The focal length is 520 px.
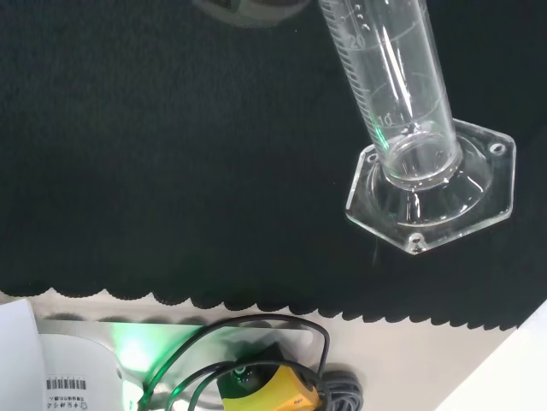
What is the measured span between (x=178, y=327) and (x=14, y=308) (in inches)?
5.37

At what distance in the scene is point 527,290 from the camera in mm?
654

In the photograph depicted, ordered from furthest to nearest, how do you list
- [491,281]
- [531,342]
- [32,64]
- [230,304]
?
1. [531,342]
2. [491,281]
3. [230,304]
4. [32,64]

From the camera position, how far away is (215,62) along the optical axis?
0.314 metres

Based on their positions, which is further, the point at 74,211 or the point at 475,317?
the point at 475,317

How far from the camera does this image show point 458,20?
0.355 meters

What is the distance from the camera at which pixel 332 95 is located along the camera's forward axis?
1.180 feet

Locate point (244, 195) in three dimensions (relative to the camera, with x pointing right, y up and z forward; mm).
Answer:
(-24, 8, 390)

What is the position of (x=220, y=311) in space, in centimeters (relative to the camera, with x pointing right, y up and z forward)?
(-4.9, -9.4, 46.8)

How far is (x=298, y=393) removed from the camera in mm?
485

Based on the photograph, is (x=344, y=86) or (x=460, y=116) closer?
(x=344, y=86)

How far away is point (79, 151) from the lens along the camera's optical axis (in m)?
0.321

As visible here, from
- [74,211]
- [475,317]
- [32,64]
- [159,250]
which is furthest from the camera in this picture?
[475,317]

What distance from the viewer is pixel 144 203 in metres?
0.363

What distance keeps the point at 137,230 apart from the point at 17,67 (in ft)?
0.457

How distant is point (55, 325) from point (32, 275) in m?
0.053

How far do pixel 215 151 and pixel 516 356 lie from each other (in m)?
0.573

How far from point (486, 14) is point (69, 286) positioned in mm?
353

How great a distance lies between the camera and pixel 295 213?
1.383 feet

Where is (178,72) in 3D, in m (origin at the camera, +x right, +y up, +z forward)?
(-0.058, 0.079, 0.310)

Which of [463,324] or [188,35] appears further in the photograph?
[463,324]

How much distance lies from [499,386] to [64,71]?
2.324 feet

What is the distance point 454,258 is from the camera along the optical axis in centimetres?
54.6
